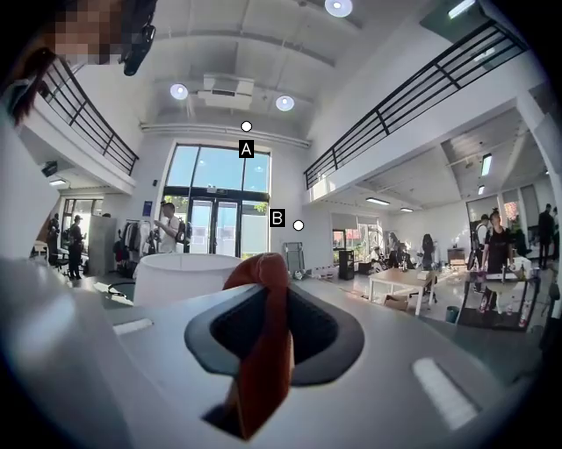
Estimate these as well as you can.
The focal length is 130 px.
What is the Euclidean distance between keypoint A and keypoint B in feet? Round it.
~13 feet.

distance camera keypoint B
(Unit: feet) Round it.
~14 feet.

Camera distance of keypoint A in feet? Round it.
~13 feet.

